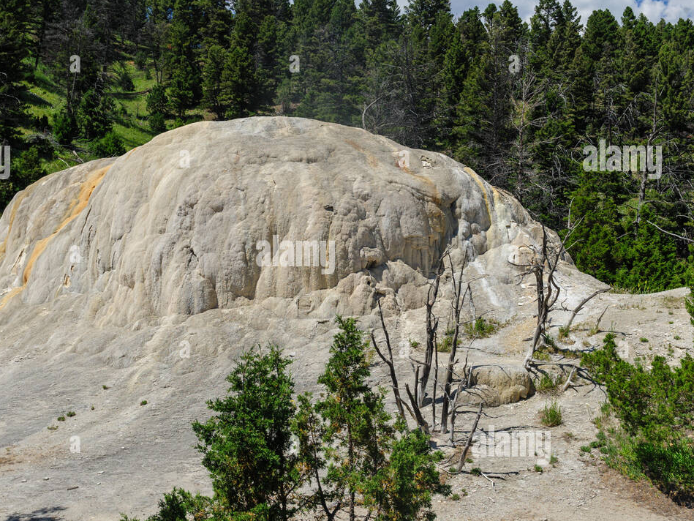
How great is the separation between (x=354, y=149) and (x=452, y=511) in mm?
15590

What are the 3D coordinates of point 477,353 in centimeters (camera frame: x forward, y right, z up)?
(1836, 396, -284)

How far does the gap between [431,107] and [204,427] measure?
4153 centimetres

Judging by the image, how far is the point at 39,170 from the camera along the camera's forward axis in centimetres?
3773

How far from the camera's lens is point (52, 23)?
60051 mm

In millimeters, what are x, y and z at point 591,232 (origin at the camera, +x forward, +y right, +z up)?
(27250, 10723, 1200)

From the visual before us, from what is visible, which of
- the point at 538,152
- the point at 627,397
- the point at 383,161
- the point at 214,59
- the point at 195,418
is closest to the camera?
the point at 627,397

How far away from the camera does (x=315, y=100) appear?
5369 centimetres

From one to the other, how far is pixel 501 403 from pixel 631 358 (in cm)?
411

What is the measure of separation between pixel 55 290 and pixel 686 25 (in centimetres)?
6378

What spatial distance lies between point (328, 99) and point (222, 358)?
126 ft

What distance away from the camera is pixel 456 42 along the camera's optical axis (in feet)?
152

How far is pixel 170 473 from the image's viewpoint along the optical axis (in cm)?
1268

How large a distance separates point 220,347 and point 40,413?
18.4 feet

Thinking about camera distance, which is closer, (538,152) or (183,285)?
(183,285)

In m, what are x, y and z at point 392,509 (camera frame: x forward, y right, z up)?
(6.50, 0.50, -2.76)

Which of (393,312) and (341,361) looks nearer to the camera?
(341,361)

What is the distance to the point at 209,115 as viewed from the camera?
55966mm

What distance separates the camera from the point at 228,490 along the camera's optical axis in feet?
21.9

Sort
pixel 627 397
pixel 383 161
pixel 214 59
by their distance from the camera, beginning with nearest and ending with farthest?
pixel 627 397 → pixel 383 161 → pixel 214 59

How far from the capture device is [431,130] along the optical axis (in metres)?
45.8

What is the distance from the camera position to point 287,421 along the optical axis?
706 centimetres

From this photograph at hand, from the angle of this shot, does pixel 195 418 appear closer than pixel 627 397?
No
